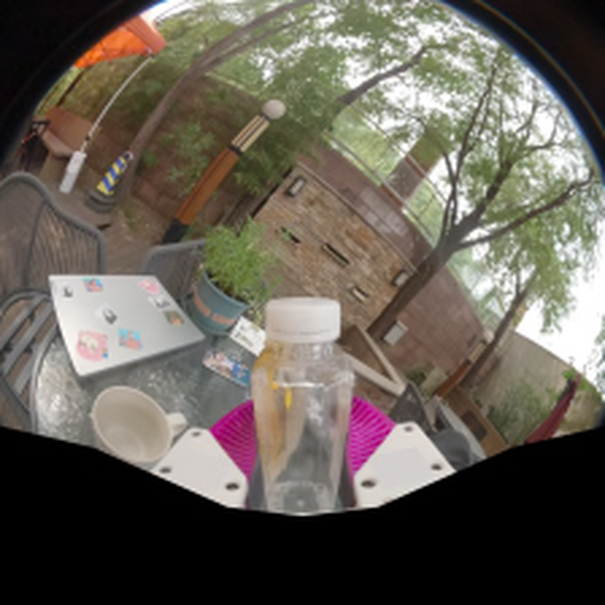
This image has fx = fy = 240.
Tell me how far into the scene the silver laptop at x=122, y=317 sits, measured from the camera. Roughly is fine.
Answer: It's about 0.3m away.
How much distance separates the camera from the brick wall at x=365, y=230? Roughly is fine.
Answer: 3.4m from the camera.
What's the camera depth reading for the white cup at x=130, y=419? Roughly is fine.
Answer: Approximately 0.2m.
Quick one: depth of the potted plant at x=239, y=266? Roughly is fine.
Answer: It's roughly 0.5m from the lens.
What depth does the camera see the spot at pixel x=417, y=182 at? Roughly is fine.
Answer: Around 3.3m.
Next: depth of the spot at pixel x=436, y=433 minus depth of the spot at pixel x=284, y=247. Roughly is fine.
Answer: I'd say -2.6m.
